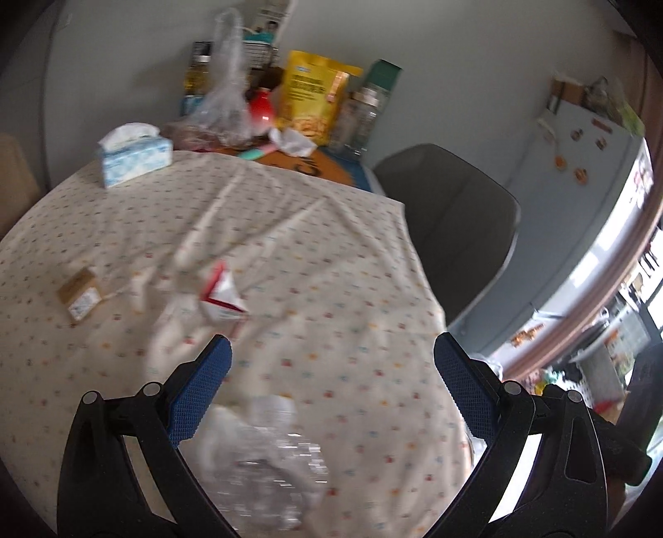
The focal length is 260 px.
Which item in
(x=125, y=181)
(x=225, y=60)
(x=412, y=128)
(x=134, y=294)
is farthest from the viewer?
(x=412, y=128)

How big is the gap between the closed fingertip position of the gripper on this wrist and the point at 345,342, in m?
0.124

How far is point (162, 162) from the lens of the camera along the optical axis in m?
0.367

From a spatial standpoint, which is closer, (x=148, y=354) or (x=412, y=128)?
(x=148, y=354)

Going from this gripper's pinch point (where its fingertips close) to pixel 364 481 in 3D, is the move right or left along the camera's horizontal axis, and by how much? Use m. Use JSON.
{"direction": "right", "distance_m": 0.026}

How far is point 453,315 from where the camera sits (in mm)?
607

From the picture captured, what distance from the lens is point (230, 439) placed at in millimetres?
114

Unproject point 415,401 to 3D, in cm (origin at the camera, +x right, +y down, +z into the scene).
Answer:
(8.2, 13.3, 21.5)

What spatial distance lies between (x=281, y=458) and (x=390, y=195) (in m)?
0.711

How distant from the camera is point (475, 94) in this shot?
72.1cm

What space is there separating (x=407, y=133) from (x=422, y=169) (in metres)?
0.278

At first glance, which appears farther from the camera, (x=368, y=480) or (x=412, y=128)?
(x=412, y=128)

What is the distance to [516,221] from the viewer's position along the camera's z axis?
532 millimetres

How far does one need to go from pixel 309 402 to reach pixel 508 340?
3.430ft

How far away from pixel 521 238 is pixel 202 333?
45.92 inches

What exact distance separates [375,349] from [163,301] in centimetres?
21.7

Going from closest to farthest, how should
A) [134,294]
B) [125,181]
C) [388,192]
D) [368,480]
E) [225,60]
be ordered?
[368,480] → [134,294] → [125,181] → [225,60] → [388,192]

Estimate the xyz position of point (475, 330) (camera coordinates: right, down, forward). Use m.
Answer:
(0.694, 0.315, 1.060)

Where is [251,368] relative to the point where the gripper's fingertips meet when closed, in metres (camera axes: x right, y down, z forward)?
(-0.066, 0.052, 0.064)

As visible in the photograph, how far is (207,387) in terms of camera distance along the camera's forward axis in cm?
8.2

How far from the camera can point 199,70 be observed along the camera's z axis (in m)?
0.474

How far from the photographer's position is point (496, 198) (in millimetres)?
585

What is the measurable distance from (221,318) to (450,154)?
774 mm

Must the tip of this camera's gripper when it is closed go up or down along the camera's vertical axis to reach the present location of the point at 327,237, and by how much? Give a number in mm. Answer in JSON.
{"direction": "up", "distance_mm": 75}

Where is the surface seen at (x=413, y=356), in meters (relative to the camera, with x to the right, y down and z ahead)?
(0.090, 0.100, 0.257)

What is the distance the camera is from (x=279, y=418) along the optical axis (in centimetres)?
14.6

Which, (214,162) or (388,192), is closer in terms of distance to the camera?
(214,162)
